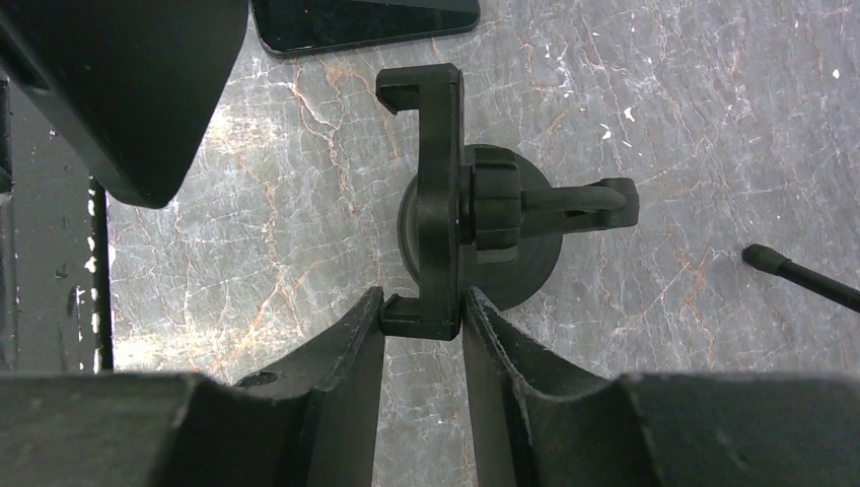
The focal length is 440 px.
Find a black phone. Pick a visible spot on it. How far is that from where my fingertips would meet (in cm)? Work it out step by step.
Where the fingertips would meet: at (423, 294), depth ≈ 15.0 cm
Black phone: at (302, 25), depth ≈ 27.2 cm
Ahead = object depth - fingertip depth = 27.2 - 15.0 = 12.2 cm
Right of the fingertips ≈ -7.6 cm
Down from the fingertips ≈ -15.3 cm
Straight-line distance = sqrt(ahead^2 + right^2 + down^2) = sqrt(12.2^2 + (-7.6)^2 + (-15.3)^2) = 21.0 cm
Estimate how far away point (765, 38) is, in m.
0.353
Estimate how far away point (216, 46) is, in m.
0.105
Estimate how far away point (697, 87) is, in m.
0.339
